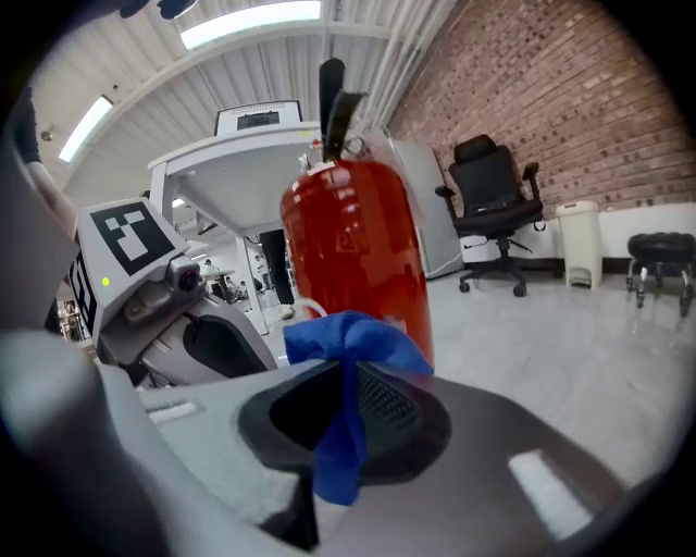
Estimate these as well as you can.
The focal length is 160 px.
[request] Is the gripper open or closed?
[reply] Closed on a blue cloth
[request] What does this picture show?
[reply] A gripper holds a blue cloth in front of a red fire extinguisher, in a room with a white table, a black office chair and a brick wall.
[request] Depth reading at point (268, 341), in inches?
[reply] approximately 35 inches
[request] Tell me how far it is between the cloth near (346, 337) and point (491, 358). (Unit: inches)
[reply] approximately 19 inches
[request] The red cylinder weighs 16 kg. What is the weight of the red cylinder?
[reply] 16 kg
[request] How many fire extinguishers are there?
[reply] There is one fire extinguisher.
